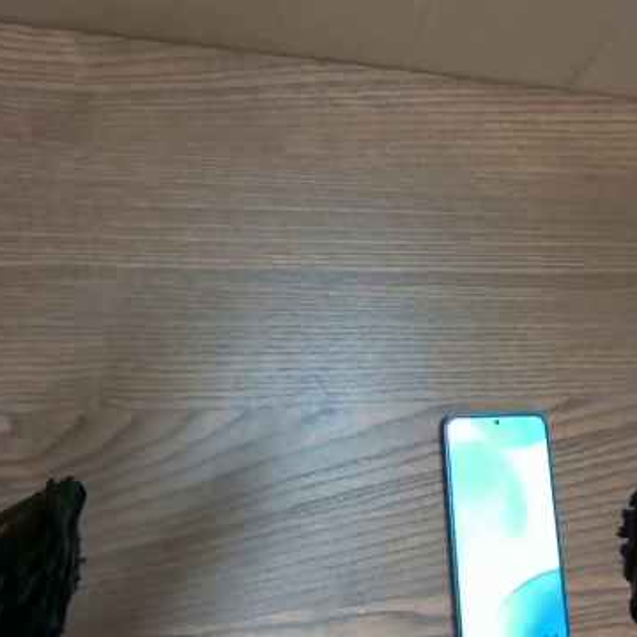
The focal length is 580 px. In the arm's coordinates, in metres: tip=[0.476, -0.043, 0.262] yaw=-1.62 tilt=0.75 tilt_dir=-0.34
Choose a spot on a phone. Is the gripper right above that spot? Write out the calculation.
Phone: pixel (508, 583)
Going straight down, the gripper lands at: (239, 485)
Gap right in the picture: about 0.171 m
Gap up in the picture: about -0.060 m
Picture right, in the arm's axes = (cos(yaw), sin(yaw)) = (cos(-1.62), sin(-1.62)) = (-0.049, -0.999)
Picture up, in the arm's axes = (-sin(yaw), cos(yaw)) = (0.999, -0.049)
Move = gap right * picture right + gap up * picture up = 0.171 * (-0.049, -0.999) + (-0.060) * (0.999, -0.049) = (-0.068, -0.168) m
Target = tip + move = (0.476, -0.043) + (-0.068, -0.168) = (0.408, -0.211) m
Length of the move = sqrt((-0.068)^2 + (-0.168)^2) = 0.181 m
Lined up (within 0.02 m)? 0.181 >= 0.02, so no
